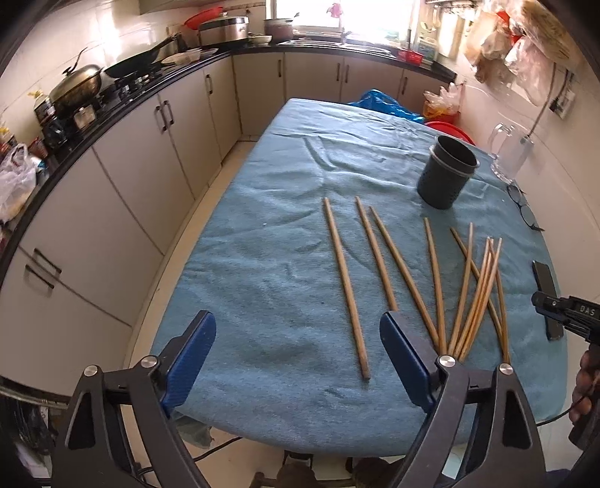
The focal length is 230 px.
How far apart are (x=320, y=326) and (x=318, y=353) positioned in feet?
0.092

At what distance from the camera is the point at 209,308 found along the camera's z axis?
232 mm

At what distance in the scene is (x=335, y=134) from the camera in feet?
1.419

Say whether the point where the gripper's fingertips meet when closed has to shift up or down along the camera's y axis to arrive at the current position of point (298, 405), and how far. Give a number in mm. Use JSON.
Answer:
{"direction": "down", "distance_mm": 110}

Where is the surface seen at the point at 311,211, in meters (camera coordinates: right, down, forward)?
(0.018, -0.053, 0.311)

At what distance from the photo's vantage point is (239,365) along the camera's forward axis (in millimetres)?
201

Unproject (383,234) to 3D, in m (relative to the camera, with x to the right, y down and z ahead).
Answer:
(0.114, -0.021, 0.293)

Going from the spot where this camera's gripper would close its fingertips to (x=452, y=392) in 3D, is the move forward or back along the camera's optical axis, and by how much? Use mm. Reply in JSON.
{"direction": "back", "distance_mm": 79}

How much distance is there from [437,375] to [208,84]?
56.75 inches

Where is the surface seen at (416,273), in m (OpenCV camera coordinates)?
(0.149, 0.029, 0.266)

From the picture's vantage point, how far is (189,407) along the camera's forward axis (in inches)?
6.73

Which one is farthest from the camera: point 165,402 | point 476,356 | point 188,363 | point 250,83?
point 250,83

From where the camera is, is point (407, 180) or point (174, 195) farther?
point (174, 195)

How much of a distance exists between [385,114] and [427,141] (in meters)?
0.142

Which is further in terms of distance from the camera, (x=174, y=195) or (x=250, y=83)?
(x=250, y=83)

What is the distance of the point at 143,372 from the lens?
6.0 centimetres

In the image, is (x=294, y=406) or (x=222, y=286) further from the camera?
(x=222, y=286)

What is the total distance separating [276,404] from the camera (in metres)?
0.180

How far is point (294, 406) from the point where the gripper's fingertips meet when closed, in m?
0.121

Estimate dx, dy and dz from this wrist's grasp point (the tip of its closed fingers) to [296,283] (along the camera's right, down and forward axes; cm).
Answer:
(-0.2, 0.1, 12.3)

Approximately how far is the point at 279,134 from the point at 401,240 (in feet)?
1.029

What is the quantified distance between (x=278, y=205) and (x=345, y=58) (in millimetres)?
1316

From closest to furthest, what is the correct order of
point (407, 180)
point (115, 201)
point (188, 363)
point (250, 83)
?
point (188, 363), point (407, 180), point (115, 201), point (250, 83)

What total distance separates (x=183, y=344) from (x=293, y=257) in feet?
0.646

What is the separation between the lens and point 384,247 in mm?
285

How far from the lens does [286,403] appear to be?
0.593 feet

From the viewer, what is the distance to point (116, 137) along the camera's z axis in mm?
544
